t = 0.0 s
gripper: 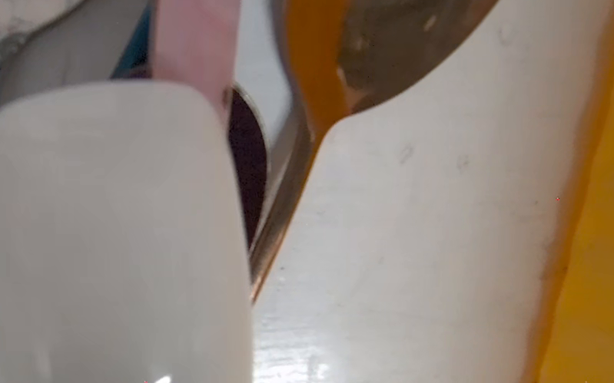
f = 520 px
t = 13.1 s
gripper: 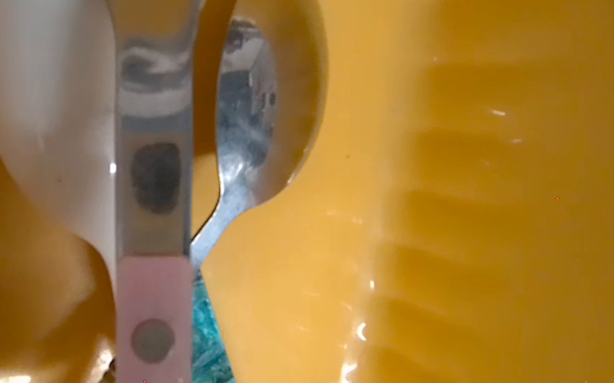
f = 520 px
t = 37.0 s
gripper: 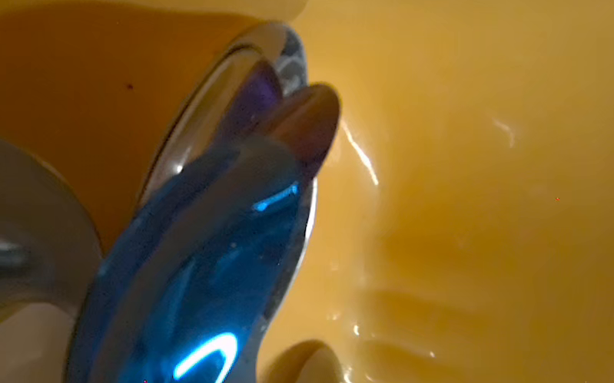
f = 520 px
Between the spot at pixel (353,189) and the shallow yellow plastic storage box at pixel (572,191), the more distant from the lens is the spot at pixel (353,189).
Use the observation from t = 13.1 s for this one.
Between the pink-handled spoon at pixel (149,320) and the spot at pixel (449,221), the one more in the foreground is the pink-handled spoon at pixel (149,320).
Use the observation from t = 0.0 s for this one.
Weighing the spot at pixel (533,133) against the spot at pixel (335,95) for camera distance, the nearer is the spot at pixel (335,95).
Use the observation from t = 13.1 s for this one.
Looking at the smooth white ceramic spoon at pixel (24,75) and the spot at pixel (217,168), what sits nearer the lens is the smooth white ceramic spoon at pixel (24,75).
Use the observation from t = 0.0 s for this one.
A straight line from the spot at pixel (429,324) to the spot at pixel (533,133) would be 1.7 in long.
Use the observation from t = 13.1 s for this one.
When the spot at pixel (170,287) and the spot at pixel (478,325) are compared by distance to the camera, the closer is the spot at pixel (170,287).
